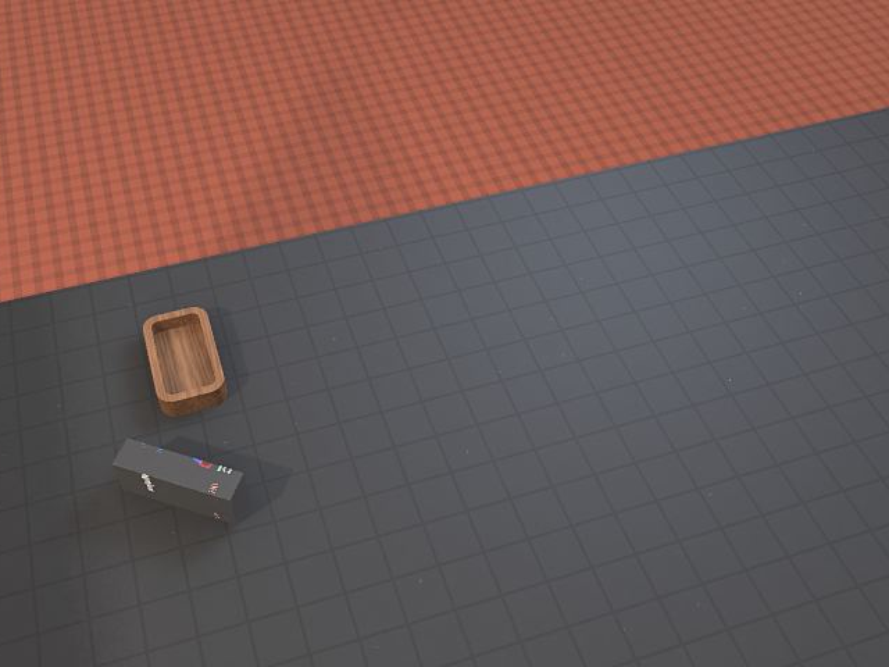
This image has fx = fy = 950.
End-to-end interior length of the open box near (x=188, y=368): 10.1 cm
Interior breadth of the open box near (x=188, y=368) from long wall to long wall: 5.2 cm
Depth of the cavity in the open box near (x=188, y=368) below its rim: 1.7 cm
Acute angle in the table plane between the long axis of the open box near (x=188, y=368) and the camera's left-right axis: 70°
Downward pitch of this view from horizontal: 51°
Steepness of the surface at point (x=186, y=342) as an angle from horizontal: 0°
